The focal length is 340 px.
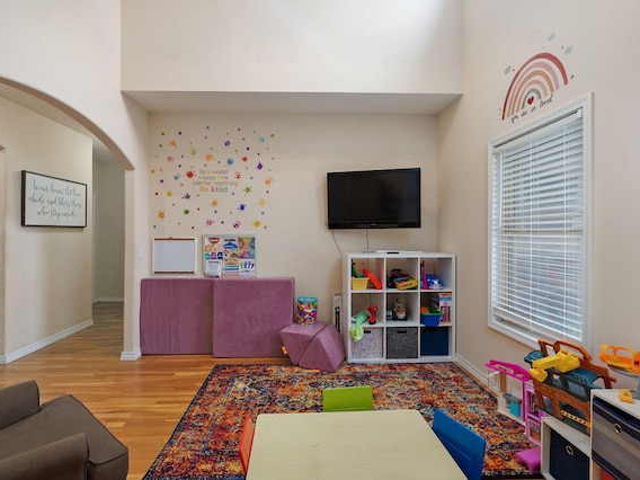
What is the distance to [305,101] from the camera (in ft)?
11.9

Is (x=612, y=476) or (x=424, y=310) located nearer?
(x=612, y=476)

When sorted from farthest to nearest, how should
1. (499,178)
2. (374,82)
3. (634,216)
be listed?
(374,82) > (499,178) > (634,216)

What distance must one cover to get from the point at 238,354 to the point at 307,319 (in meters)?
0.84

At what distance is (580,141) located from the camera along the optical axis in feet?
6.90

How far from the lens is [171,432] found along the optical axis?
2.28 metres

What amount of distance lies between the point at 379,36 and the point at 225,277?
3.05m

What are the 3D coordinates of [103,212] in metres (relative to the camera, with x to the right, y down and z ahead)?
(-4.29, -0.54, 6.54)

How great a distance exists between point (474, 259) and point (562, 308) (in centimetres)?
107

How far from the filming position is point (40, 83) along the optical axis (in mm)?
2410

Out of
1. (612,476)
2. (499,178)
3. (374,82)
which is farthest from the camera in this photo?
(374,82)

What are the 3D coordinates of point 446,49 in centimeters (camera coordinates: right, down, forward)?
(128, -193, 348)

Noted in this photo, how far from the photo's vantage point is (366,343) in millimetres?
3576

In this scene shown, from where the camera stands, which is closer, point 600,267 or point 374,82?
point 600,267

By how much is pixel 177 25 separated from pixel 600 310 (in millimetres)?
4150

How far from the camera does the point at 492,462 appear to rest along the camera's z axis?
2.03 m

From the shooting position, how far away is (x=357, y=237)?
4.05 m

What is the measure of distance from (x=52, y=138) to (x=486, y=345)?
541 cm

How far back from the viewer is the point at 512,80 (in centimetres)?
271

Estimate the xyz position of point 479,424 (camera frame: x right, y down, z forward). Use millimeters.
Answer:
(1114, 1294, 2425)

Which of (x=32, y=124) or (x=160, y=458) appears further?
(x=32, y=124)

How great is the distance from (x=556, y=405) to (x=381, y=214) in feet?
7.55

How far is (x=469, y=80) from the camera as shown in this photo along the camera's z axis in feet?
11.0
